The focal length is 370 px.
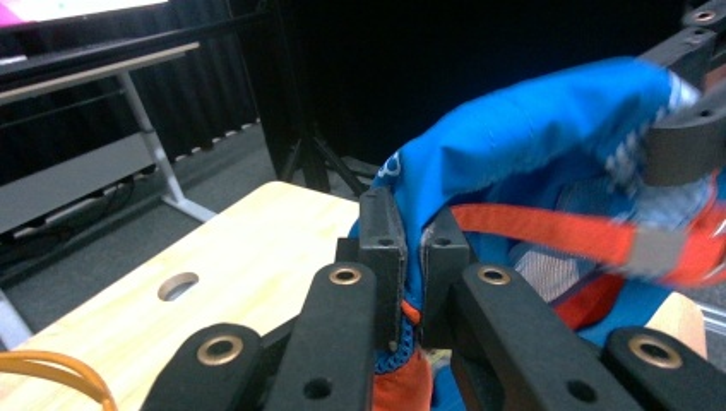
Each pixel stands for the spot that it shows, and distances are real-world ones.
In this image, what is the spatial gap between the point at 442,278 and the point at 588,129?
0.076 metres

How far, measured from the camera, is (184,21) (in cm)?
200.5

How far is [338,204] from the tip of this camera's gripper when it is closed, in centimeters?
47.0

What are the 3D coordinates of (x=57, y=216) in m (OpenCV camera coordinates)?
(-1.486, 0.052, 1.791)

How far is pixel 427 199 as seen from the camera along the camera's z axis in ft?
0.306

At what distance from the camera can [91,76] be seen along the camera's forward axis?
1037 millimetres

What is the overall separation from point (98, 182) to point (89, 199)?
436 mm

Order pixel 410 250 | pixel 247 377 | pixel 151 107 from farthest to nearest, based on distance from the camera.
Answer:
pixel 151 107 > pixel 410 250 > pixel 247 377

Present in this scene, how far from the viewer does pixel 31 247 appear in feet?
5.281

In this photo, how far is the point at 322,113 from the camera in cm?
172.6

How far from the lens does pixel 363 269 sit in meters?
0.076

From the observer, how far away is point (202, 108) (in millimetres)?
2248

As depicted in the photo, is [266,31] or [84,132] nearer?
[266,31]

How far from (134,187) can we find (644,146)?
236.1cm

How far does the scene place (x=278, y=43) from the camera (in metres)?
1.331

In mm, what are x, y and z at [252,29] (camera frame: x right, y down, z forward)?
(-393, -625, 1313)

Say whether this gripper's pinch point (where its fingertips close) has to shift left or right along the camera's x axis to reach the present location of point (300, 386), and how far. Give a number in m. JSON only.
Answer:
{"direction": "left", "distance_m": 0.018}

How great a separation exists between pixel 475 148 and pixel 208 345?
0.071 m

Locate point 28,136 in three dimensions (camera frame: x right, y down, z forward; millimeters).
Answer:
(-1364, -285, 1503)

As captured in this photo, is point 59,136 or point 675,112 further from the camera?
point 59,136

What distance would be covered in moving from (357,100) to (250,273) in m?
1.266

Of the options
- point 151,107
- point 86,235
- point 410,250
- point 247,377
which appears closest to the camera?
point 247,377

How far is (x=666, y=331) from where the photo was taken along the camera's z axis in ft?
1.111

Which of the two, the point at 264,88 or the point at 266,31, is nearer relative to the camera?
the point at 266,31

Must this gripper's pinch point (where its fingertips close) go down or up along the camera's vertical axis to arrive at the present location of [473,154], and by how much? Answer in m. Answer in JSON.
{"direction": "up", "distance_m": 0.020}

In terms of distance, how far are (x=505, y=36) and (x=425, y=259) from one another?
3.898ft

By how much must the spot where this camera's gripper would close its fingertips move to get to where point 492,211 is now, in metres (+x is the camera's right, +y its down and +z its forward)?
(0.035, -0.006, 0.016)
